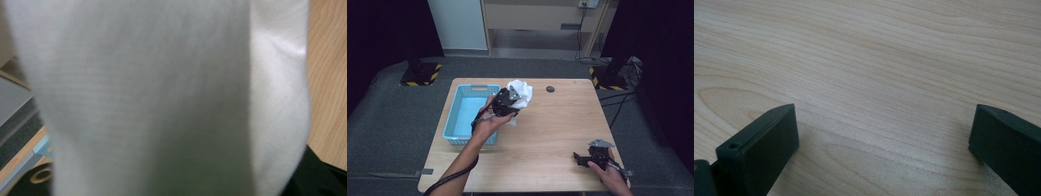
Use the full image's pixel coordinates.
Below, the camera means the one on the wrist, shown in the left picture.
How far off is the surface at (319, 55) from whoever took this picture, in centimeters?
27 cm
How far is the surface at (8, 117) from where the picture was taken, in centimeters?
125 cm
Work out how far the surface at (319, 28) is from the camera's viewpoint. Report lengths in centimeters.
29 cm
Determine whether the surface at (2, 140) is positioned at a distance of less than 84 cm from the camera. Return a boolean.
false
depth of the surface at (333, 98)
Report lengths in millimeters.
239 mm
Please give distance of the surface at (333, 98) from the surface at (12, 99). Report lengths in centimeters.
164 cm
